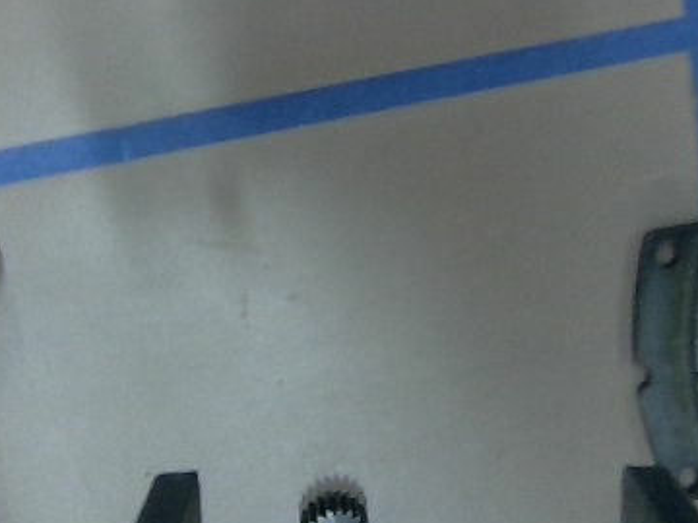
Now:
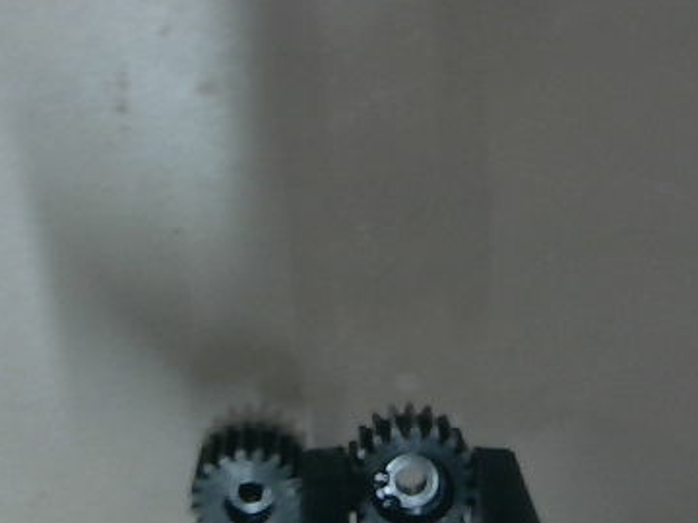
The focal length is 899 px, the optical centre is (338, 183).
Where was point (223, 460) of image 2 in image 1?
[322, 513]
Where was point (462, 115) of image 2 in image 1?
[440, 294]
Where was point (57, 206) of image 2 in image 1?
[210, 372]
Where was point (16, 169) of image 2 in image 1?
[185, 354]
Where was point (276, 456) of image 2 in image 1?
[352, 507]
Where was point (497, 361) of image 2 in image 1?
[476, 434]
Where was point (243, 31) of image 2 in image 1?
[311, 262]
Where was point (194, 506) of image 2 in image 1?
out of view
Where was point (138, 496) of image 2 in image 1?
out of view
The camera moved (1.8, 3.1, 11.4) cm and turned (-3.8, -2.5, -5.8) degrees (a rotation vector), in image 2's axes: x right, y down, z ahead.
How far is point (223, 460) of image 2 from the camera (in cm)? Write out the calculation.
Match in image 1: (322, 513)
Lens distortion: small
Corrected for the turn = (322, 513) rotated by (3.8, 2.5, 5.8) degrees = (332, 446)
Parallax in x = 332 - 223 = 109 px
Pixels from centre = 332 - 338 = -6 px
Depth = (focal length * move right - pixels from centre * move ahead) / parallax = (899 * 1.8 - (-6) * 11.4) / 109 = (1618.2 - (-68.4)) / 109 = 1686.6 / 109 = 15.5 cm
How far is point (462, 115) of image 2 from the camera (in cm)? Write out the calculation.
Match in image 1: (440, 294)
Lens distortion: small
Corrected for the turn = (440, 294) rotated by (3.8, 2.5, 5.8) degrees = (470, 246)
Parallax in y = 246 - 115 = 131 px
Pixels from centre = 246 - 183 = 63 px
Depth = (focal length * move down - pixels from centre * move ahead) / parallax = (899 * 3.1 - 63 * 11.4) / 131 = (2786.9 - 718.2) / 131 = 2068.7 / 131 = 15.8 cm
